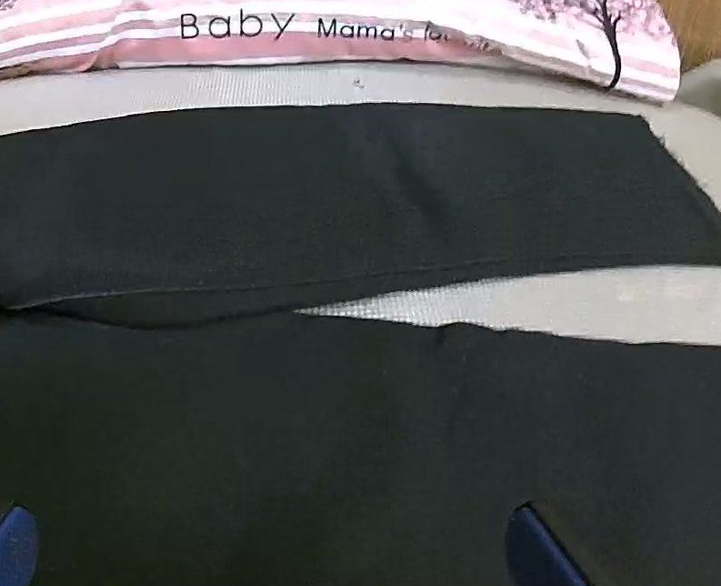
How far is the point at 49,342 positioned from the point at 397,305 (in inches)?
6.66

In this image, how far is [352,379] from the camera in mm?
241

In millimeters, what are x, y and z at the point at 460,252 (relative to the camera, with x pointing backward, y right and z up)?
(-305, 55, 22)

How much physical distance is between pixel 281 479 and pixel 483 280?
151 mm

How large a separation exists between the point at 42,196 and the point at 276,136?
0.16m

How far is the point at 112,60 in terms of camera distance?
0.43 metres

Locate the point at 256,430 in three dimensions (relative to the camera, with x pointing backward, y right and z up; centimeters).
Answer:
(-21.9, -4.1, -5.5)

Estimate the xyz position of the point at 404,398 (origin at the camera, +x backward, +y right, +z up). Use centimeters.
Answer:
(-23.8, 1.9, -4.4)

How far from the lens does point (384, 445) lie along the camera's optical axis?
22.0 cm

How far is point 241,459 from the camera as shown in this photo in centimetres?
20.9

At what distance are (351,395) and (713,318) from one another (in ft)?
0.77

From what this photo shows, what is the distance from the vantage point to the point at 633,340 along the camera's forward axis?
0.906ft

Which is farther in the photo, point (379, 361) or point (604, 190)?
point (604, 190)

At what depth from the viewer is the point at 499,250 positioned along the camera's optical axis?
309 millimetres

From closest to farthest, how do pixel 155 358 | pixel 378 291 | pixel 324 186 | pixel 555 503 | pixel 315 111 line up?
pixel 555 503, pixel 155 358, pixel 378 291, pixel 324 186, pixel 315 111

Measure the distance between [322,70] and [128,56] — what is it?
167mm

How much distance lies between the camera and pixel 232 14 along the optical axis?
16.26 inches

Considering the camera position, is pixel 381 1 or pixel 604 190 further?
pixel 381 1

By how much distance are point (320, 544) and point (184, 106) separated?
334 mm

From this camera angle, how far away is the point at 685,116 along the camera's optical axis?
1.640ft

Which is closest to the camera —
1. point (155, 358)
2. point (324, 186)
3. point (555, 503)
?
point (555, 503)

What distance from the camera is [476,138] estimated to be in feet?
1.28

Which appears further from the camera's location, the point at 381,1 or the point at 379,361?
the point at 381,1
